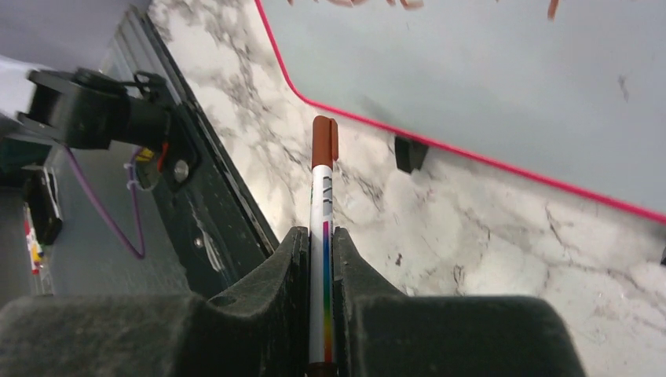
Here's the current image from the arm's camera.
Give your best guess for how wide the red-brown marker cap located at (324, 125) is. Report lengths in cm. 1.4 cm
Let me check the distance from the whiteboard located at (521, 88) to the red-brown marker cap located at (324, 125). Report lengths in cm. 10.1 cm
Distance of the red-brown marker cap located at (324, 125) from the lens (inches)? 7.5 in
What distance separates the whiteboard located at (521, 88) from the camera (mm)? 168 mm
